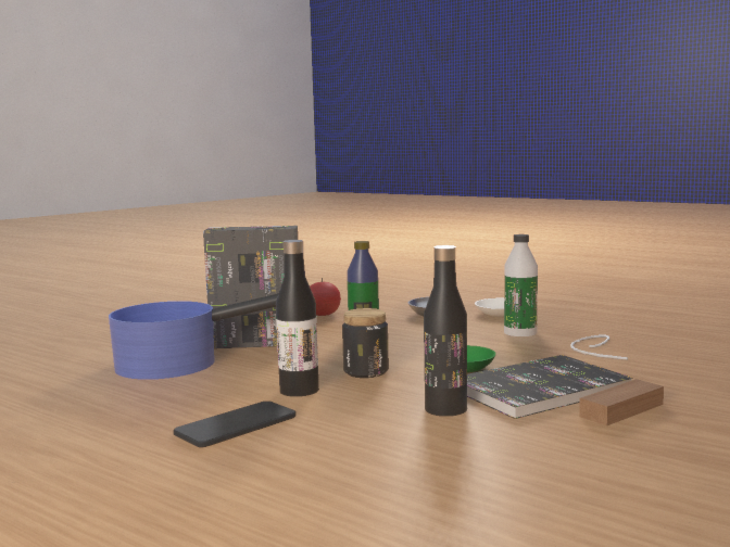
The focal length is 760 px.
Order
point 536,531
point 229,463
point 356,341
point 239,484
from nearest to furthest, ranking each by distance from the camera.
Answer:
point 536,531
point 239,484
point 229,463
point 356,341

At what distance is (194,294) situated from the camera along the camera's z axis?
1966mm

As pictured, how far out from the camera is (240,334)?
143.0cm

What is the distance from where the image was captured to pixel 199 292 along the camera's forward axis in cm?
199.4

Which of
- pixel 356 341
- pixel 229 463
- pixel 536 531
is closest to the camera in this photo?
pixel 536 531

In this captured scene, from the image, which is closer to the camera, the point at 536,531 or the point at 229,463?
the point at 536,531

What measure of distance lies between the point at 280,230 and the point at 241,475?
23.91 inches

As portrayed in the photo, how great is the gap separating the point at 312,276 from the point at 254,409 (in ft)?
3.734

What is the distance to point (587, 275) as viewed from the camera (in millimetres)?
2093

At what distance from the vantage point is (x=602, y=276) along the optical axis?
2.070 meters

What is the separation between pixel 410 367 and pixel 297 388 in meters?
0.221

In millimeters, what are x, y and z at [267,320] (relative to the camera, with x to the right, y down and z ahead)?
(-180, 88, 1427)

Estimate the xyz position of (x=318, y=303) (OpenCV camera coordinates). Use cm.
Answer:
(-9.9, 6.4, 164.3)

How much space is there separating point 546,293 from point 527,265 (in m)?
0.451

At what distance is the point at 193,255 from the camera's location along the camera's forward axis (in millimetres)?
2676

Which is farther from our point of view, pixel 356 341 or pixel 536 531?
pixel 356 341

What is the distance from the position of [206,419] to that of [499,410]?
400 mm

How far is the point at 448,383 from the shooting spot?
1033 millimetres

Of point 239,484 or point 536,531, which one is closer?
point 536,531

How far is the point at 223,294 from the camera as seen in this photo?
141.6 centimetres

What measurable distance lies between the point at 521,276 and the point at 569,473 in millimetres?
629

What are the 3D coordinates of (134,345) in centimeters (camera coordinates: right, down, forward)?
(-37.2, 11.7, 125.0)

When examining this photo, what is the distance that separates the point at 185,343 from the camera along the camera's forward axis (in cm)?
126.4
